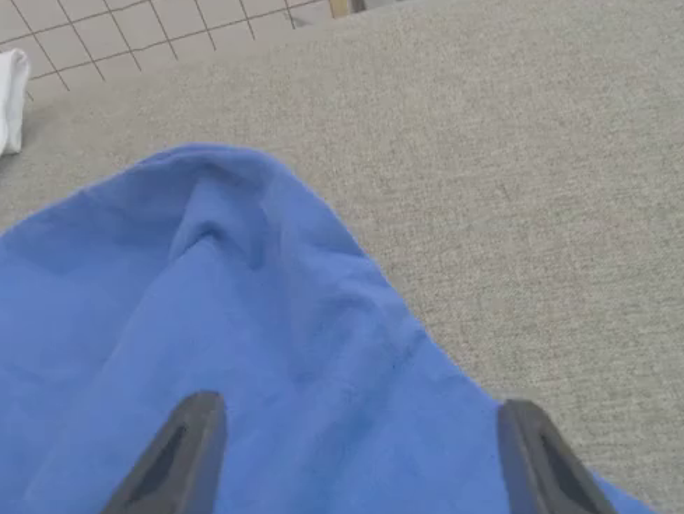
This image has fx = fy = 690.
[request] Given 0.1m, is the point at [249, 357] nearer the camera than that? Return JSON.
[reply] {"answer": false}
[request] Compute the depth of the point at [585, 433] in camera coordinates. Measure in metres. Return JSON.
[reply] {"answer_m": 0.171}
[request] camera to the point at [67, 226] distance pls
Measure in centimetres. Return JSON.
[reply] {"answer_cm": 22.8}
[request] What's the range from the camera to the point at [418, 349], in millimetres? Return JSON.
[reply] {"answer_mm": 184}
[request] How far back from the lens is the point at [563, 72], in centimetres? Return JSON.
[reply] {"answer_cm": 27.6}
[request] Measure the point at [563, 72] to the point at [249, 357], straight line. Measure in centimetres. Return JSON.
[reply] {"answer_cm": 17.5}
